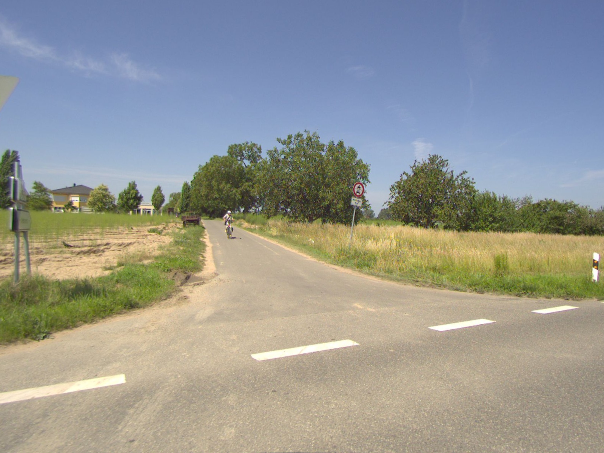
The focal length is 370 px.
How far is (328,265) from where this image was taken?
13.2 m

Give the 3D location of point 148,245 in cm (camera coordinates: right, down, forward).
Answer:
(-650, 80, 1559)

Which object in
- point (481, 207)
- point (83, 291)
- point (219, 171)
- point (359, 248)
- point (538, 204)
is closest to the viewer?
point (83, 291)

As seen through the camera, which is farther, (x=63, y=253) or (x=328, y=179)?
(x=328, y=179)

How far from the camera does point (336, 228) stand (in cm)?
2577

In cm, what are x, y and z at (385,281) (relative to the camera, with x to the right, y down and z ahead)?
(236, 150, 1061)

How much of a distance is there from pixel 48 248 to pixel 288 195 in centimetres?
2169

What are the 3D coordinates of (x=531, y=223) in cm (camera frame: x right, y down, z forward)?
(2510, -34, 4111)

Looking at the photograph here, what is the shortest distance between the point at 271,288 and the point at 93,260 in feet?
20.8

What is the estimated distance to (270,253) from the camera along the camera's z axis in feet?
52.4

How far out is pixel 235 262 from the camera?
1284 centimetres

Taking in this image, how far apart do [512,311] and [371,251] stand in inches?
258

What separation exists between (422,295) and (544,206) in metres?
44.7

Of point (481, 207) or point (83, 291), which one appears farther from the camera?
point (481, 207)

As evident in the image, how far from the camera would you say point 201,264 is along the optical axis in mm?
12274

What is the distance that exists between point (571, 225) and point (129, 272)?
170ft

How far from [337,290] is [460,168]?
31423 millimetres

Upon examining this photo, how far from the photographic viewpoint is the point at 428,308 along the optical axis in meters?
7.31

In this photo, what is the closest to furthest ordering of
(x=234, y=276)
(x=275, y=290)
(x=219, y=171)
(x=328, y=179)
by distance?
(x=275, y=290), (x=234, y=276), (x=328, y=179), (x=219, y=171)

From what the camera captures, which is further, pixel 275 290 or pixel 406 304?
pixel 275 290

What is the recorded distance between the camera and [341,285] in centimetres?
941

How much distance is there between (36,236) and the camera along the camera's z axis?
14.3m

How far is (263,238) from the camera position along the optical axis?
24772 millimetres
